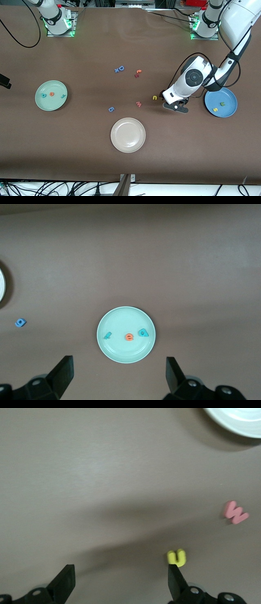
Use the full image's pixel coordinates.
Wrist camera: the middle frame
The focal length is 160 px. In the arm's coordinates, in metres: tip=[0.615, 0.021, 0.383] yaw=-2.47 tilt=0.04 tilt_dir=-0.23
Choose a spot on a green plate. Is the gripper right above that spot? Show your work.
Green plate: at (127, 353)
Going straight down, the gripper lands at: (130, 311)
Error right in the image ≈ -0.014 m
Error up in the image ≈ -0.151 m
Image right, in the arm's axes = (cos(yaw), sin(yaw)) = (cos(-2.47), sin(-2.47)) = (-0.783, -0.622)
Image up, in the arm's axes = (-sin(yaw), cos(yaw)) = (0.622, -0.783)
Move = error right * image right + error up * image up = -0.014 * (-0.783, -0.622) + (-0.151) * (0.622, -0.783) = (-0.083, 0.127) m
Target = tip + move = (0.615, 0.021) + (-0.083, 0.127) = (0.532, 0.148) m
Length of the move = sqrt((-0.083)^2 + 0.127^2) = 0.152 m
Lined up (within 0.02 m)? 0.152 >= 0.02, so no
